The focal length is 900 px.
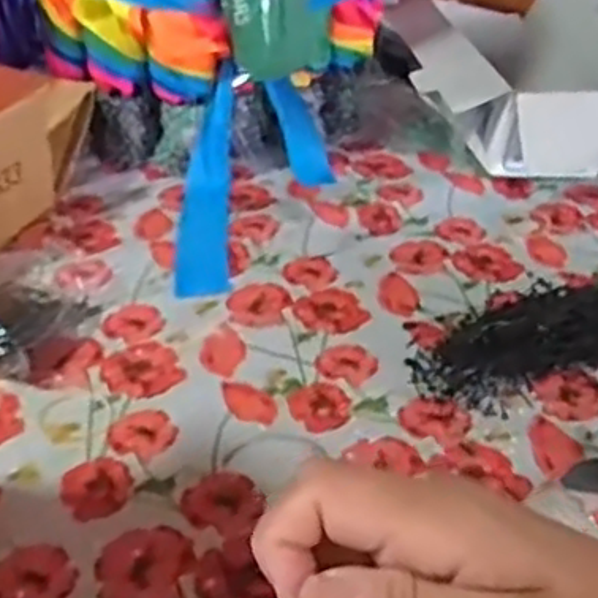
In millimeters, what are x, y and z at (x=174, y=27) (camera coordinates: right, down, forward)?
(-99, -217, 707)

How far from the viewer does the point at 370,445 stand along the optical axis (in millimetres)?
510

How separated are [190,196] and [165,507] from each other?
32.7 cm

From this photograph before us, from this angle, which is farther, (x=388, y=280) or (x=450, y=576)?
(x=388, y=280)

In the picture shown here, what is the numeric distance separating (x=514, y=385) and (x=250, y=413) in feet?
0.52

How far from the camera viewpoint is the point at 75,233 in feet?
2.35

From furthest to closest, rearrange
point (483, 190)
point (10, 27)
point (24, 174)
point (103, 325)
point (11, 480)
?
point (10, 27) → point (483, 190) → point (24, 174) → point (103, 325) → point (11, 480)

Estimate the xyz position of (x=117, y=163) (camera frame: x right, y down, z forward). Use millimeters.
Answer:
(-159, -121, 799)

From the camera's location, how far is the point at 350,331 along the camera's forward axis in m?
0.60

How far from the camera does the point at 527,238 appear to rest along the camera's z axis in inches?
27.31

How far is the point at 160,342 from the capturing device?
0.60 m

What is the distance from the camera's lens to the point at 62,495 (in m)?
0.49

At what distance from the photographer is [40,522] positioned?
474 millimetres

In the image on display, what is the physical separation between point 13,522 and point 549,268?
15.67 inches

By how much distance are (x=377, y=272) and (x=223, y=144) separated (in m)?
0.19

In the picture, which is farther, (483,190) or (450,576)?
(483,190)

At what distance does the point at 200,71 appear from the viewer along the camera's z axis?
2.386 feet

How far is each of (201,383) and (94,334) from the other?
92 millimetres

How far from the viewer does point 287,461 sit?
19.58 inches

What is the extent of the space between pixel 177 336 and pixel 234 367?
0.175ft

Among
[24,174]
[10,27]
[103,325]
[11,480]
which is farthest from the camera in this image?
[10,27]

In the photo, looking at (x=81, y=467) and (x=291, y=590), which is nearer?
(x=291, y=590)

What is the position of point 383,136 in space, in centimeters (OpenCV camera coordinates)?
(8.0, -15.4, 83.6)
